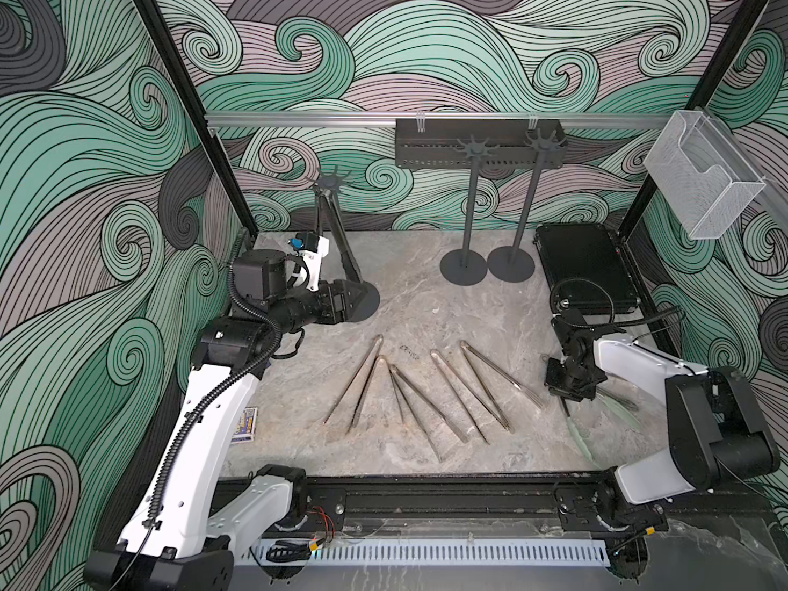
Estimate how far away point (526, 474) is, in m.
0.82
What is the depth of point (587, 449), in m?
0.79
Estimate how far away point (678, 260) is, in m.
1.03
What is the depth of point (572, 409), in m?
0.88
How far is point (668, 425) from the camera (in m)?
0.49
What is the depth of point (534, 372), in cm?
94.2
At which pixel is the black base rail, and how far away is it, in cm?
(586, 501), 75.0 cm
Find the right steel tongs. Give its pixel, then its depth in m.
(438, 368), 0.941 m
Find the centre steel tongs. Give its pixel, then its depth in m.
(411, 398), 0.897 m
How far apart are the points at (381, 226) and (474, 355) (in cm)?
52.2
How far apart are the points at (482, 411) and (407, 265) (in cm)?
47.1
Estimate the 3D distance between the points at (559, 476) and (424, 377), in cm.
35.0
